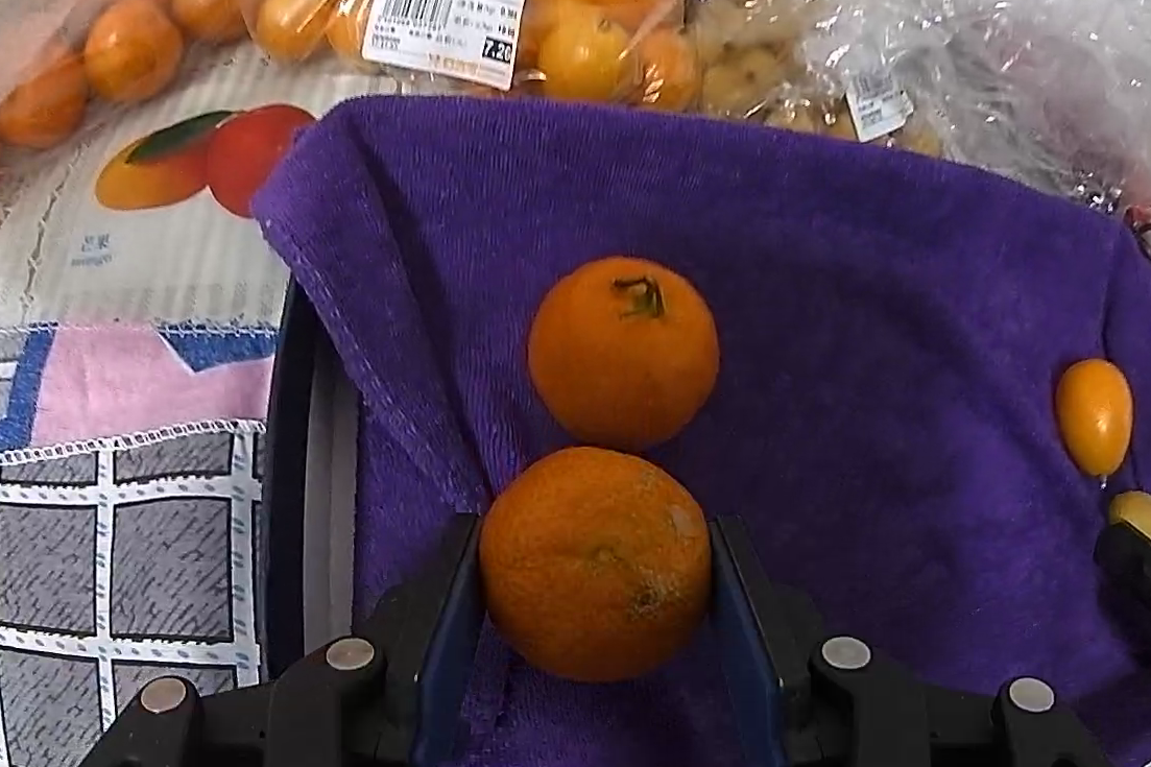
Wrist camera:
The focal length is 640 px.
More than 6.7 centimeters wide: is that true of the large orange near column 592, row 546? Return a boolean.
Answer:
False
Can you tell me which is farther away, the purple cloth near column 905, row 306 or the large orange near column 592, row 546?
Answer:
The purple cloth
The large orange near column 592, row 546 from the purple cloth near column 905, row 306, distance?
Answer:
14.8 centimeters
